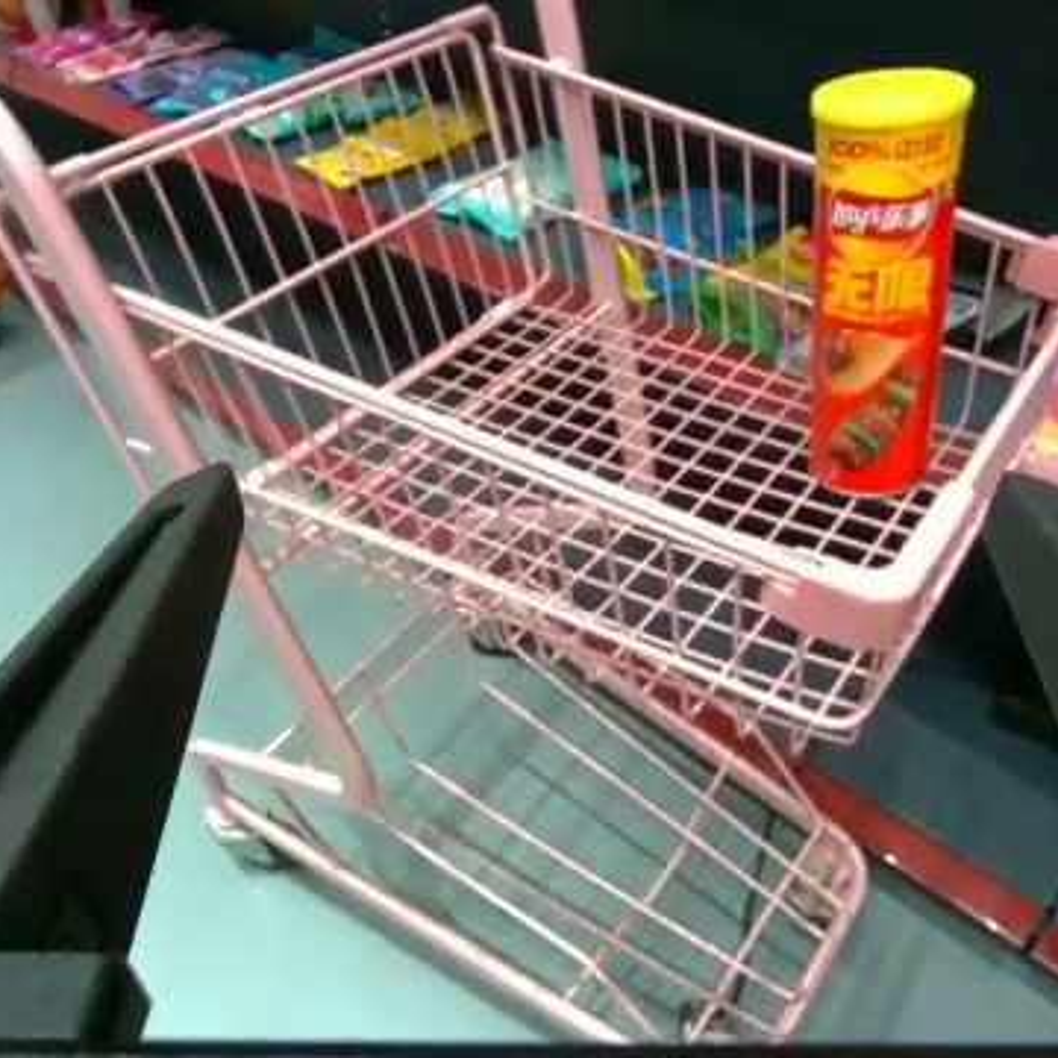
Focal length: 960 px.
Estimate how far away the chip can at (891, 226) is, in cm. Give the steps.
Actual span ≈ 20.9 cm
Endpoints: (888, 495), (893, 72)
Span in pixels = sqrt((893 - 888)^2 + (495 - 72)^2) = 423 px
Depth = focal length * actual span / span in pixels = 960 * 20.9 / 423 = 47.4 cm
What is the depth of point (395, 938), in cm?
96.0
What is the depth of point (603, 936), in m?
0.92
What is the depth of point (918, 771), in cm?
96.4
